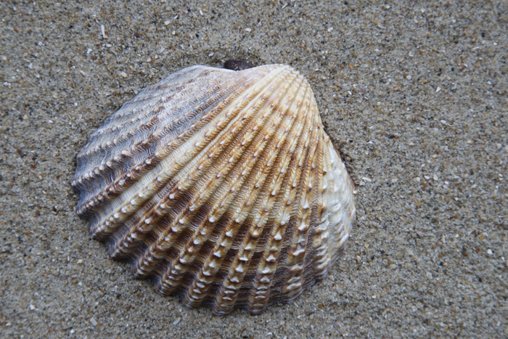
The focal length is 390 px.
Q: What's the seashell's width?
A) 12.7 cm
B) 5.7 cm
C) 8.5 cm
D) 19.0 cm
A: B
Q: Give me the depth of the seashell.
A) 3.9 cm
B) 7.5 cm
C) 14.6 cm
D) 28.4 cm
A: B
